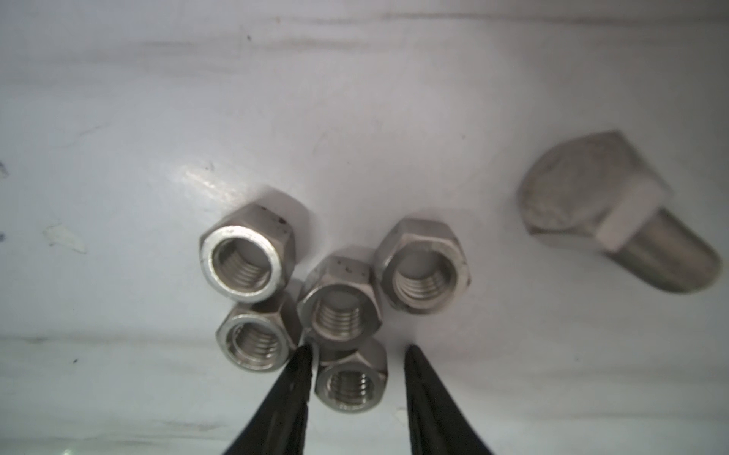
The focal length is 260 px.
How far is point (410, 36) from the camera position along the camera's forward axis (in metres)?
0.062

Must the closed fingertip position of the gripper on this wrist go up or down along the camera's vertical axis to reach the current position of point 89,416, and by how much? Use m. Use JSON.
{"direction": "down", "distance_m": 0.030}

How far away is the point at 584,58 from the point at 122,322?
163mm

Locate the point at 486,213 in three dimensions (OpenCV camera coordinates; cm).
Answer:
(3.8, -0.2, 7.6)

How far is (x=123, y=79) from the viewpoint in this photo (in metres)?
0.066

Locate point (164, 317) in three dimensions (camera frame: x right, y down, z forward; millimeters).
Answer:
(-70, 33, 93)

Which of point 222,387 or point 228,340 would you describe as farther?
point 222,387

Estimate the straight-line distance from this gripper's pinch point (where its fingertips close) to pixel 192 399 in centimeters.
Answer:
7.4

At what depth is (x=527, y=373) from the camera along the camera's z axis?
0.317 feet

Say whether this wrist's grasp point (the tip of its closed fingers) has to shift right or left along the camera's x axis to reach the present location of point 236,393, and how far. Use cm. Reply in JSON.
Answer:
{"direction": "left", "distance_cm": 5.1}

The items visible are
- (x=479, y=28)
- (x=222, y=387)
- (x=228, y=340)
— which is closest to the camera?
(x=479, y=28)

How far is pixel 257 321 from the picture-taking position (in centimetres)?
7.8

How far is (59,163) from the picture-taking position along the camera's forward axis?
0.075 metres

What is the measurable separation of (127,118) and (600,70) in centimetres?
12.4

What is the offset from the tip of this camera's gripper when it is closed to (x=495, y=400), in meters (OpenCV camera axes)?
(0.055, 0.016, 0.007)

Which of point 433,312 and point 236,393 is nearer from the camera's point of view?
point 433,312

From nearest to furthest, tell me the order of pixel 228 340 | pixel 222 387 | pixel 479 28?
pixel 479 28, pixel 228 340, pixel 222 387

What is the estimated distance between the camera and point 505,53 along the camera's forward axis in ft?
0.204

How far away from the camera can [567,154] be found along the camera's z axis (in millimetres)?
62

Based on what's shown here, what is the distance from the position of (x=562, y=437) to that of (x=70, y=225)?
200 mm

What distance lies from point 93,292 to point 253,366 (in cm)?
6.3

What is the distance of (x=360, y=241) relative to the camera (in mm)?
81

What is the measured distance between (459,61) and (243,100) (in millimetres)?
56

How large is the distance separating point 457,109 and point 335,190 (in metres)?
0.039

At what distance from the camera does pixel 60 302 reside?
0.092 meters

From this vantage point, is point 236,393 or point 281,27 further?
point 236,393

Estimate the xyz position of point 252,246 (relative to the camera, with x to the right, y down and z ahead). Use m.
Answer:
(-0.033, 0.007, 0.080)
